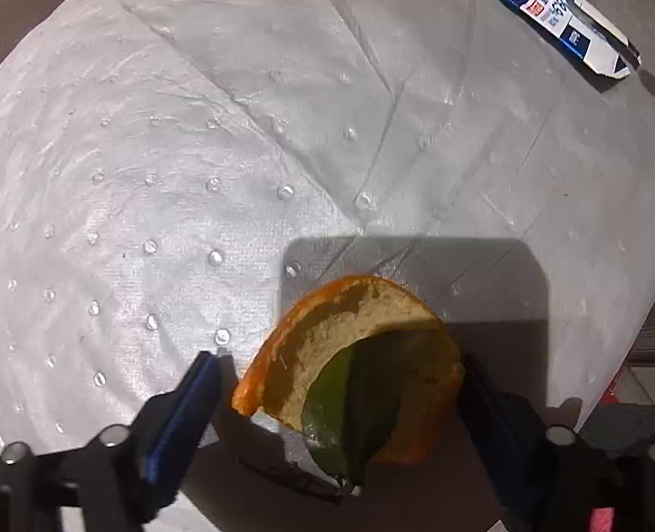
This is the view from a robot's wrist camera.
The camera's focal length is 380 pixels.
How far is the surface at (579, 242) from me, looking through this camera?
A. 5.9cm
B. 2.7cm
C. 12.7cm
C.

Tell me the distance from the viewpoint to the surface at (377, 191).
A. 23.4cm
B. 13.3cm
B.

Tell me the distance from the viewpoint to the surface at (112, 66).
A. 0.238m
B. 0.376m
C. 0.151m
C.

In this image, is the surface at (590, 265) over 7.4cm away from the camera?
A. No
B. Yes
B.

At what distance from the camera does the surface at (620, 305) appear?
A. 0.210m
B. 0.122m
B.

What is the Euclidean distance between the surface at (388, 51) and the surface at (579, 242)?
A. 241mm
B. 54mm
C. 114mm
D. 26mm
C.

